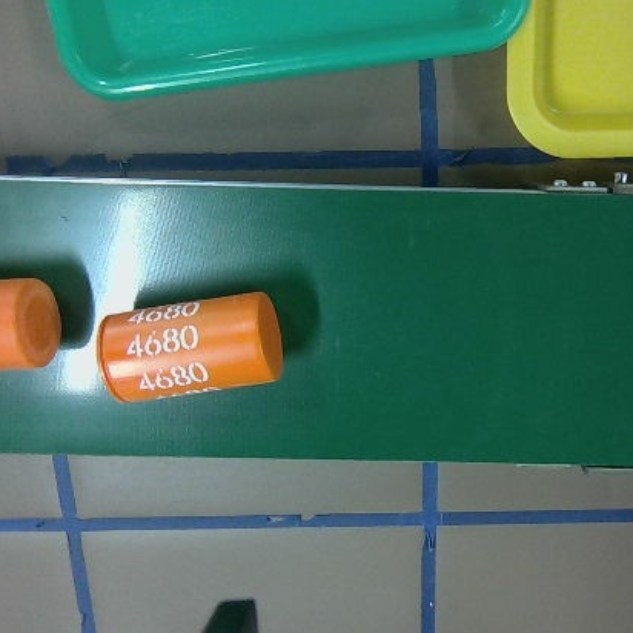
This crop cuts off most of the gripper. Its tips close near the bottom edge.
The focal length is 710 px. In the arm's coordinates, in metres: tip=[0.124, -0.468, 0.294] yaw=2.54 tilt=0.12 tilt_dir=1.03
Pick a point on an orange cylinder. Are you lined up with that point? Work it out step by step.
Orange cylinder: pixel (197, 346)
Spot straight below the gripper: (437, 365)
Error right in the picture ≈ -0.119 m
Error up in the picture ≈ 0.020 m
Picture right, in the arm's axes = (cos(yaw), sin(yaw)) = (cos(2.54), sin(2.54)) = (-0.824, 0.566)
Picture up, in the arm's axes = (-sin(yaw), cos(yaw)) = (-0.566, -0.824)
Move = error right · picture right + error up · picture up = -0.119 · (-0.824, 0.566) + 0.020 · (-0.566, -0.824) = (0.087, -0.084) m
Goal = tip + move = (0.124, -0.468) + (0.087, -0.084) = (0.211, -0.552) m
Length of the move = √(0.087² + (-0.084)²) = 0.121 m
Lined up (within 0.02 m)? 0.121 ≥ 0.02, so no
